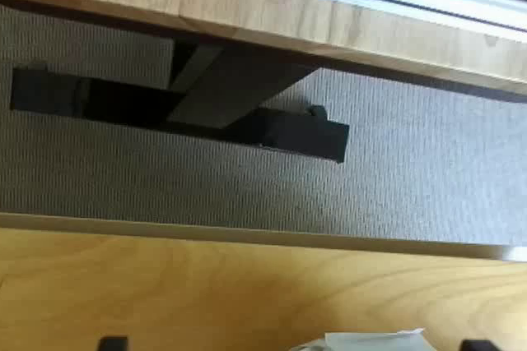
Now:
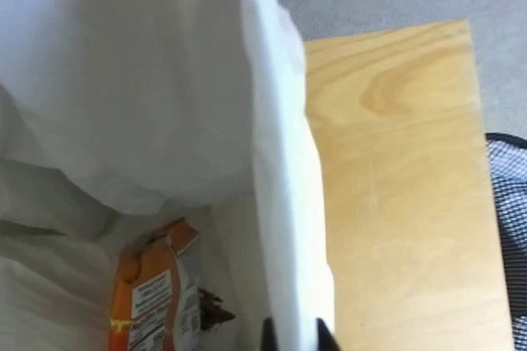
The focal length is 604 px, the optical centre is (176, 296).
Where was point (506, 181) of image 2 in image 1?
hidden
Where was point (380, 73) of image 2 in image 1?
[490, 299]
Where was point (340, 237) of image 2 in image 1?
out of view
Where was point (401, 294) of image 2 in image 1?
out of view
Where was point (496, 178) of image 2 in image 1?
hidden
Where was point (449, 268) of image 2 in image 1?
out of view
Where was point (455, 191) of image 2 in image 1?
out of view
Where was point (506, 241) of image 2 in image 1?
out of view
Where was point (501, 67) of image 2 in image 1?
[515, 195]
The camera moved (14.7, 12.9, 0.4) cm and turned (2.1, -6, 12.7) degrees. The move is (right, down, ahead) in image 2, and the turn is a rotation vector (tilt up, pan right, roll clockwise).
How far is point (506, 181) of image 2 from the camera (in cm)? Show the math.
Match in image 1: hidden, so can't triangulate
Estimated depth ≈ 84.7 cm
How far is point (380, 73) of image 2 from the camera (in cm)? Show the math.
Match in image 1: (490, 299)
Lens distortion: small
With the camera's turn undone = (490, 299) rotated by (-2.1, 6, -12.7) degrees = (569, 241)
Shift in x = 569 - 380 = 189 px
Pixels from centre = 569 - 176 = 393 px
Depth = (focal length * move right - pixels from centre * move ahead) / shift = (604 * 14.7 - 393 * 0.4) / 189 = (8878.8 - 157.2) / 189 = 8721.6 / 189 = 46.1 cm
